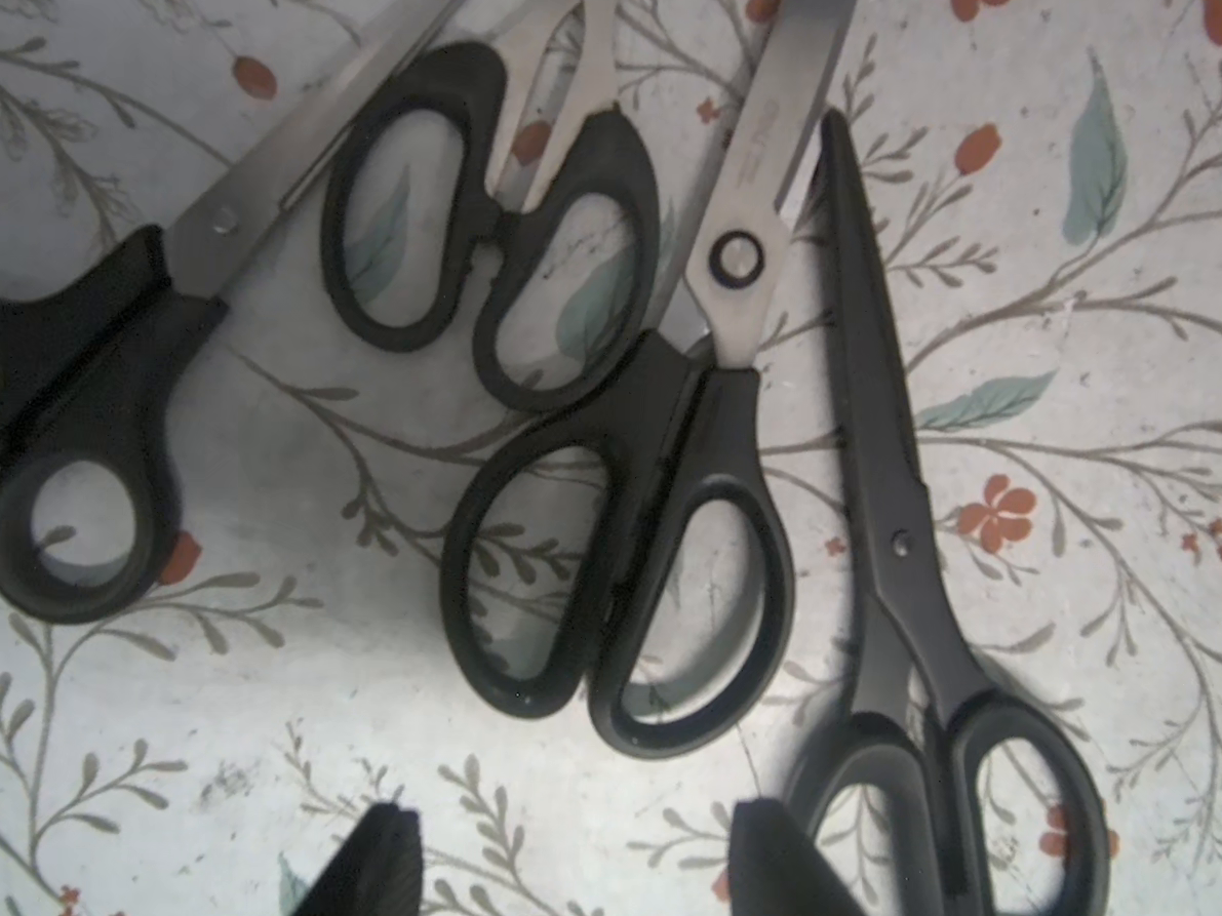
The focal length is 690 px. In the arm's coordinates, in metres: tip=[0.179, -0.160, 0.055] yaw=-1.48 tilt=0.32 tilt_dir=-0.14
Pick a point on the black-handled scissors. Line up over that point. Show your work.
Black-handled scissors: at (90, 354)
Going straight down, the gripper lands at: (552, 696)
Gap right in the picture: about -0.080 m
Gap up in the picture: about 0.060 m
Picture right, in the arm's axes = (cos(yaw), sin(yaw)) = (cos(-1.48), sin(-1.48)) = (0.091, -0.996)
Picture up, in the arm's axes = (-sin(yaw), cos(yaw)) = (0.996, 0.091)
Move = gap right * picture right + gap up * picture up = -0.080 * (0.091, -0.996) + 0.060 * (0.996, 0.091) = (0.052, 0.085) m
Target = tip + move = (0.179, -0.160) + (0.052, 0.085) = (0.231, -0.075) m
Length of the move = sqrt(0.052^2 + 0.085^2) = 0.100 m
Already lined up (within 0.02 m)? 0.100 >= 0.02, so no
